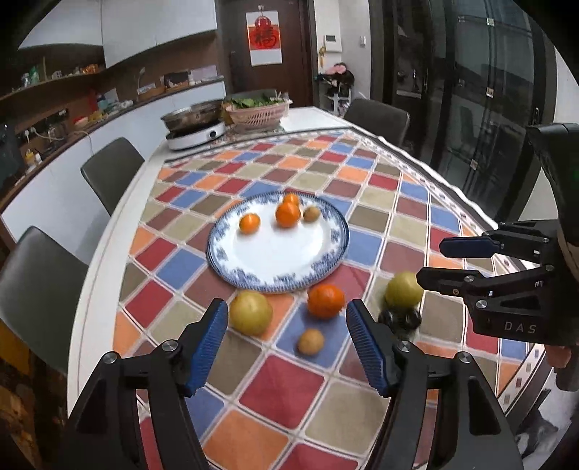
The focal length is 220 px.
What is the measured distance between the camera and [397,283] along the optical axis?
0.23 meters

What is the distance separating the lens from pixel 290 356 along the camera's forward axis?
21.9 cm

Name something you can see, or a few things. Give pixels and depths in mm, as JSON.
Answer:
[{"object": "metal pan", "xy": [191, 117], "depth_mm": 644}, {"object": "small brown fruit", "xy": [310, 341], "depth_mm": 209}, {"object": "blue-and-white plate", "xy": [279, 253], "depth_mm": 320}, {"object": "yellow fruit", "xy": [250, 313], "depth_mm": 216}]

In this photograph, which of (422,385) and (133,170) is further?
(133,170)

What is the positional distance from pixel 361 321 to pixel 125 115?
83.07 inches

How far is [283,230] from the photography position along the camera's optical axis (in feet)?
1.16

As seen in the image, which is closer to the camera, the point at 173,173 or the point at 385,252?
the point at 385,252

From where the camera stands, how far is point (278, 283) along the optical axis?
27.3 cm

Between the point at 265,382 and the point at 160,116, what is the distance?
2.04m

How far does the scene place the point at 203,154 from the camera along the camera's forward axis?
0.66m

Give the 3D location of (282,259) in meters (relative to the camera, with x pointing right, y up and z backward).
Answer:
(-0.006, -0.019, -0.311)

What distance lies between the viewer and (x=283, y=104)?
0.70 meters

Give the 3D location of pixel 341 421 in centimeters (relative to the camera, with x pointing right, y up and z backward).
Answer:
(5.3, -17.1, -16.3)

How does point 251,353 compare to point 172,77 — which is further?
point 172,77

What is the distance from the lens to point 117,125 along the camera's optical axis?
3.642ft

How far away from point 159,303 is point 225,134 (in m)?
0.76

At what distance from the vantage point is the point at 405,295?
22.1 centimetres

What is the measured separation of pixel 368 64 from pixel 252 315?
2.16m
